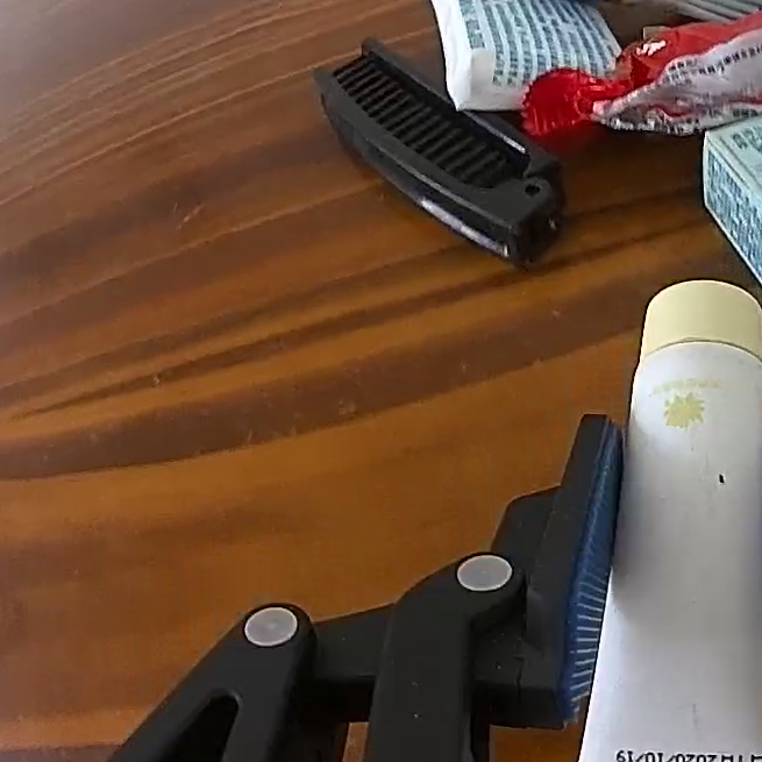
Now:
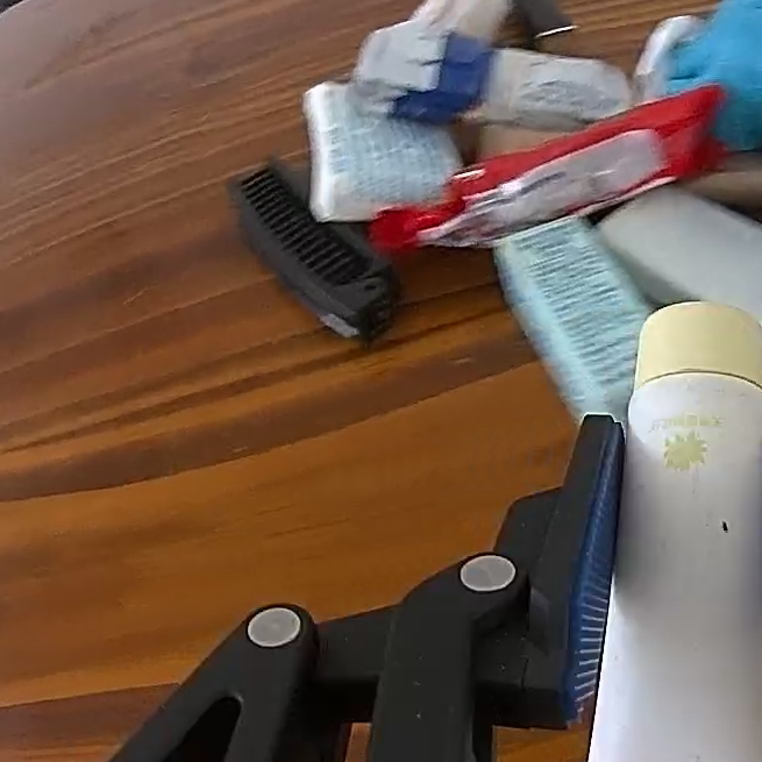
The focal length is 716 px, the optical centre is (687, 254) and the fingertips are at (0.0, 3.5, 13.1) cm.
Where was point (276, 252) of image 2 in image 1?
[390, 150]
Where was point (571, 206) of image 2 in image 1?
out of view
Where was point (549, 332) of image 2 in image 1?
out of view
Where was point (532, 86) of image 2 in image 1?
out of view
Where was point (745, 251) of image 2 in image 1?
out of view
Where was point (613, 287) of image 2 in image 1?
out of view
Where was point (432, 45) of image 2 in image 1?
out of view
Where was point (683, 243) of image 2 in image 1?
out of view
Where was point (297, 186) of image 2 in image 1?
[413, 71]
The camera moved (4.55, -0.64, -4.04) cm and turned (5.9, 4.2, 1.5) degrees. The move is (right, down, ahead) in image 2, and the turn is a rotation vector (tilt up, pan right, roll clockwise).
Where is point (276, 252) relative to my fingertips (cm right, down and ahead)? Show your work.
Same point in image 1: (390, 150)
Lens distortion: too large to triangulate
Estimated depth ~ 20.7 cm
Right of the camera ~ -13.5 cm
Down from the camera ~ -0.1 cm
From the fingertips = (right, down, depth) - fingertips = (-13.5, -0.1, 20.7) - (0.0, 3.5, 13.1) = (-13.5, -3.6, 7.6) cm
Between the fingers? no
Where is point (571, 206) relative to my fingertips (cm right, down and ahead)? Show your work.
Same point in image 1: out of view, so can't triangulate
Estimated depth ~ 21.1 cm
Right of the camera = (x - centre x) * depth / focal length = (571 - 687) * 21.1 / 716 = -3.4 cm
Down from the camera = (y - centre y) * depth / focal length = (206 - 254) * 21.1 / 716 = -1.4 cm
From the fingertips = (right, down, depth) - fingertips = (-3.4, -1.4, 21.1) - (0.0, 3.5, 13.1) = (-3.4, -4.9, 8.0) cm
Between the fingers? no
